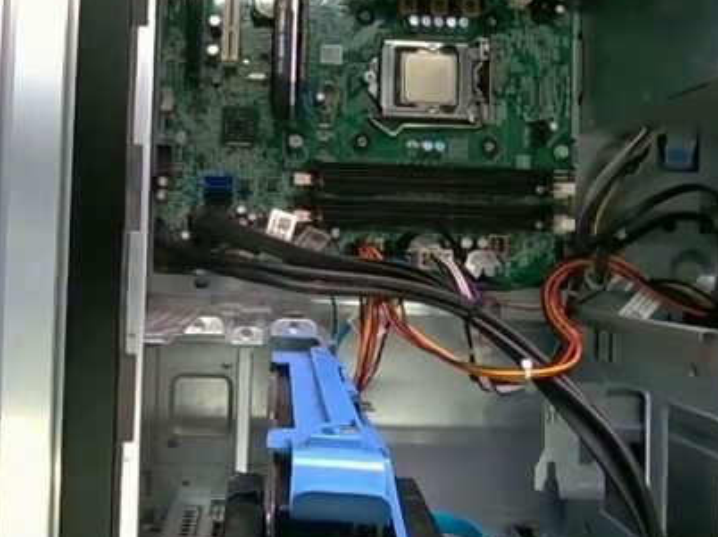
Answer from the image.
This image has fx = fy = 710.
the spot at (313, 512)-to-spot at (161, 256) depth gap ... 274 mm
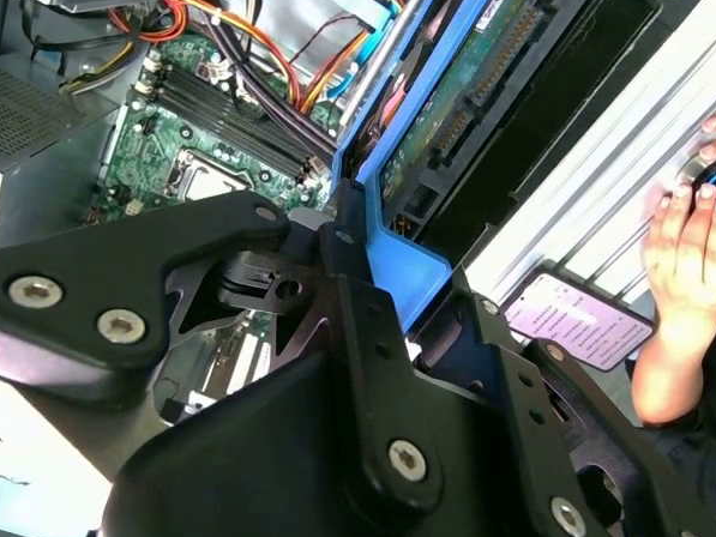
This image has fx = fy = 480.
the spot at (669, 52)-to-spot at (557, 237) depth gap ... 95 mm
